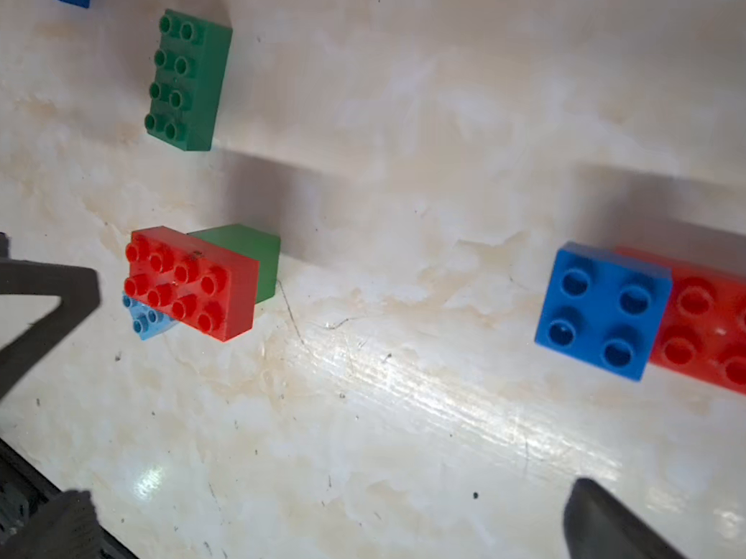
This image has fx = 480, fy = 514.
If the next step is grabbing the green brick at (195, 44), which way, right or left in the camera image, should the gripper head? left
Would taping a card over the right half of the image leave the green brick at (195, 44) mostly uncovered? yes
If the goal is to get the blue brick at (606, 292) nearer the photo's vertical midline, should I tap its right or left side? right
